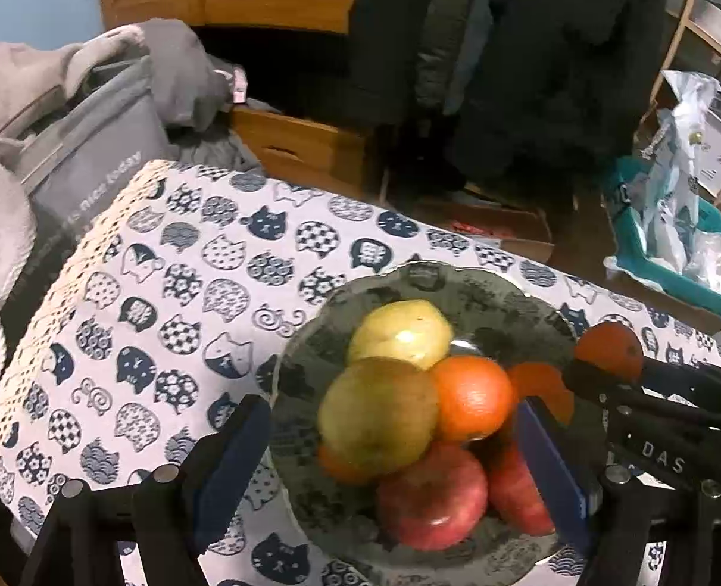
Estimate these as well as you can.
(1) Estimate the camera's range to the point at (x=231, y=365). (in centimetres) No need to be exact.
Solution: About 28 centimetres from the camera.
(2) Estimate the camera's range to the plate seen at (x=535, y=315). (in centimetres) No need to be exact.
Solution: About 28 centimetres from the camera.
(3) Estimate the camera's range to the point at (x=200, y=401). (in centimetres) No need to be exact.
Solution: About 26 centimetres from the camera.
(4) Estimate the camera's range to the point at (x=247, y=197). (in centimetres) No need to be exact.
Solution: About 35 centimetres from the camera.
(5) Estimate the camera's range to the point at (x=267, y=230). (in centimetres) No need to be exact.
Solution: About 34 centimetres from the camera.
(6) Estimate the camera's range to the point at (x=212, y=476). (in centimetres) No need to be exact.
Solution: About 8 centimetres from the camera.
